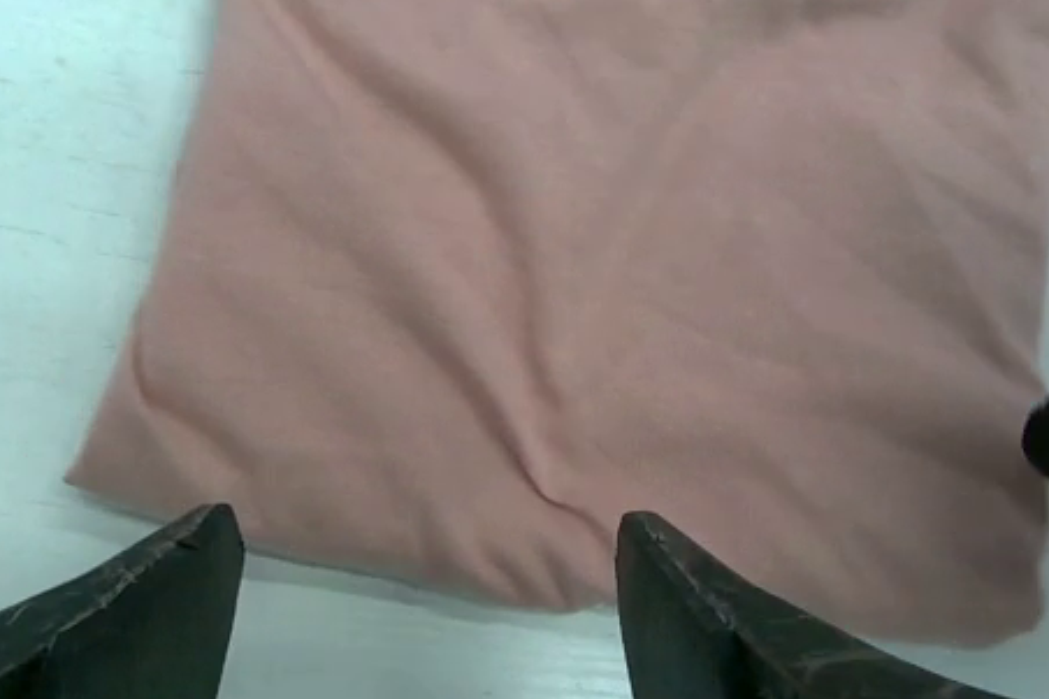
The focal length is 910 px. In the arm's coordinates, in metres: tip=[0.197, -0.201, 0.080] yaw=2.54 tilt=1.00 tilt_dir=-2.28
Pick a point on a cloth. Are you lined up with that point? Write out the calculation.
Cloth: at (609, 189)
Going straight down, the gripper lands at: (392, 530)
Offset right in the image ~ 0.049 m
Offset up in the image ~ 0.079 m
Image right, in the arm's axes = (cos(yaw), sin(yaw)) = (cos(2.54), sin(2.54)) = (-0.824, 0.566)
Image up, in the arm's axes = (-sin(yaw), cos(yaw)) = (-0.566, -0.824)
Move = offset right * image right + offset up * image up = 0.049 * (-0.824, 0.566) + 0.079 * (-0.566, -0.824) = (-0.085, -0.037) m
Goal = tip + move = (0.197, -0.201) + (-0.085, -0.037) = (0.112, -0.238) m
Length of the move = sqrt((-0.085)**2 + (-0.037)**2) = 0.093 m
Lined up (within 0.02 m)? 0.093 >= 0.02, so no
